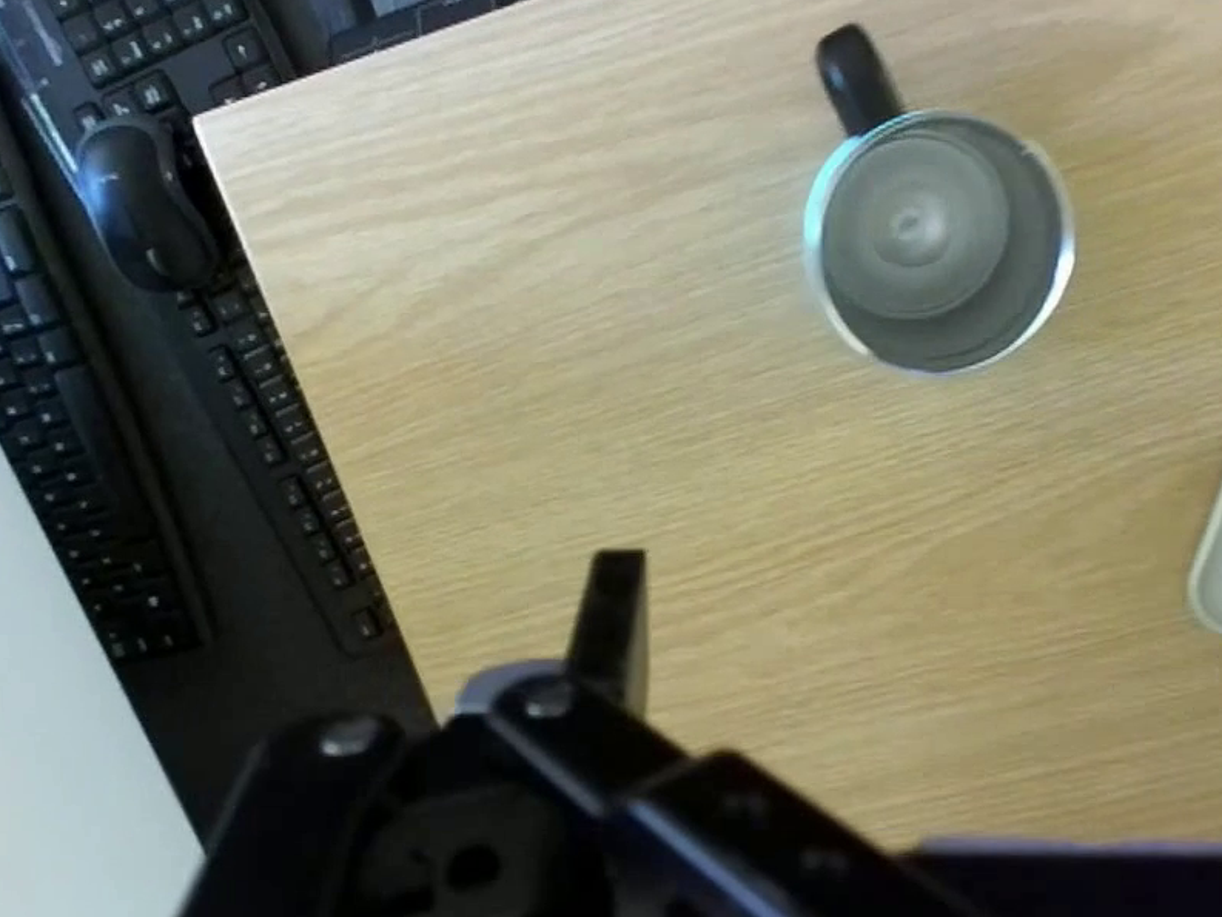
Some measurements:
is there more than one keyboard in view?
yes, more than one

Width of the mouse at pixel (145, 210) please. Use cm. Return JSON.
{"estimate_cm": 5.2}

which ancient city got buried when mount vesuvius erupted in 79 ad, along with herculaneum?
pompeii was buried along with herculaneum in that eruption.

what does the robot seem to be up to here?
it looks like the gripper is moving over a wooden table, maybe to reach for something on it.

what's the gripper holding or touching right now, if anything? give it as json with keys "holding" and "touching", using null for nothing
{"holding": null, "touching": null}

